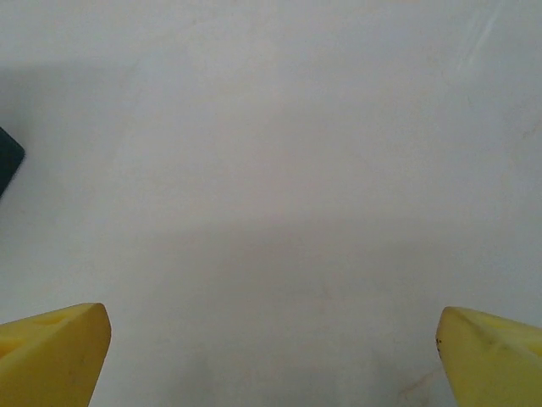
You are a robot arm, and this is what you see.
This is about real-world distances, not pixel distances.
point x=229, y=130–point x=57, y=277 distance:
11.8 centimetres
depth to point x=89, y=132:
20.4 centimetres
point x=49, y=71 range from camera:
23.8 centimetres
